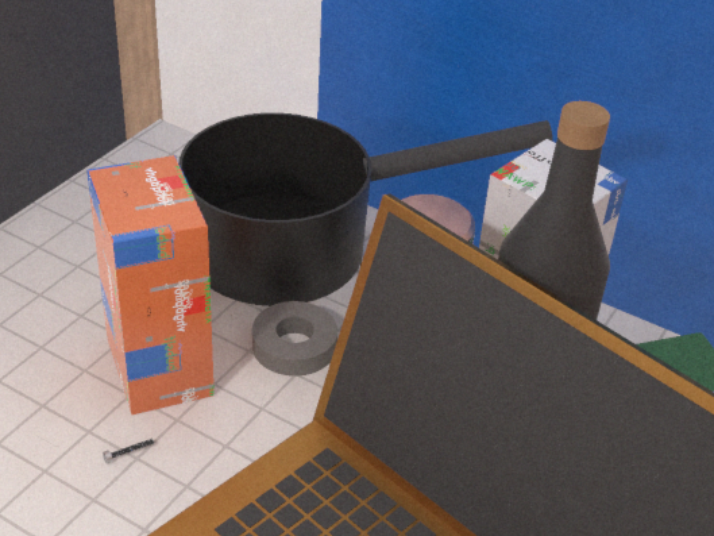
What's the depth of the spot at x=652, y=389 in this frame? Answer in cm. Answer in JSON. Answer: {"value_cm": 67.8}
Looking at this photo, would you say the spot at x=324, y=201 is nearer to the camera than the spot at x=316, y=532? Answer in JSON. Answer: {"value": false}
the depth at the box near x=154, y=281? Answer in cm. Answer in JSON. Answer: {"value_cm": 80.9}
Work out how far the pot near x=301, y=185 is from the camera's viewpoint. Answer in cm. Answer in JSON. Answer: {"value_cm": 110.5}
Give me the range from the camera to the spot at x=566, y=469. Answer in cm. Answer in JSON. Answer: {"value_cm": 72.9}
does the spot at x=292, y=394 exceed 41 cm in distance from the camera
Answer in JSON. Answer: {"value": true}
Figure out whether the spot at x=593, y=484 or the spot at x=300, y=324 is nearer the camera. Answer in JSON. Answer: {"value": "spot at x=593, y=484"}
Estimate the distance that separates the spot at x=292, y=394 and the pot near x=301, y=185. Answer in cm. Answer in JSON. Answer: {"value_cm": 26.6}
